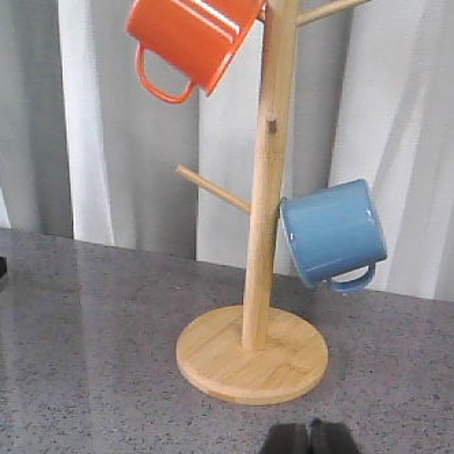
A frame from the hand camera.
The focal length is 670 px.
**Question:** Let me know whether the cup at (332, 227) exceeds 5.5 centimeters in width. Reply YES or NO.
**Answer:** YES

**Question:** What's the depth to the cup at (332, 227) (cm)?
**Answer:** The cup at (332, 227) appears at a camera distance of 49 centimeters.

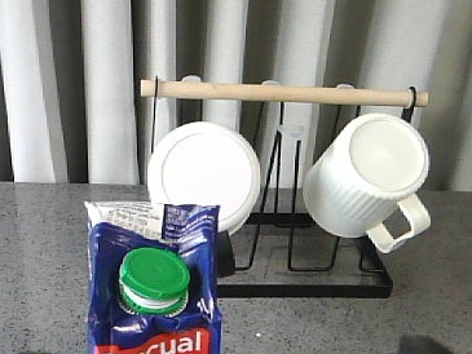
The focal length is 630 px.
**Question:** What's the depth to the cup at (373, 168) (cm)?
**Answer:** The cup at (373, 168) appears at a camera distance of 49 centimeters.

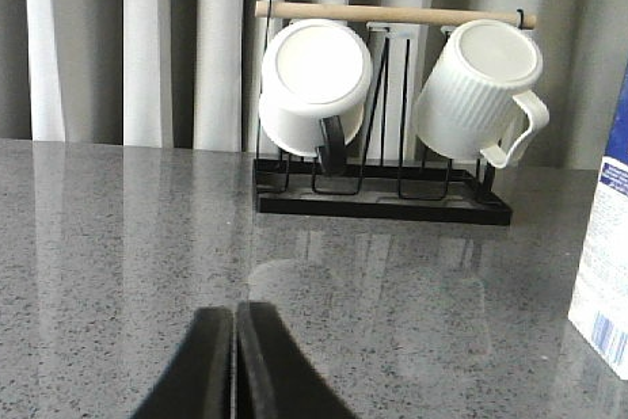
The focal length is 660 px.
**Question:** What's the depth to the carton (cm)?
**Answer:** The carton appears at a camera distance of 36 centimeters.

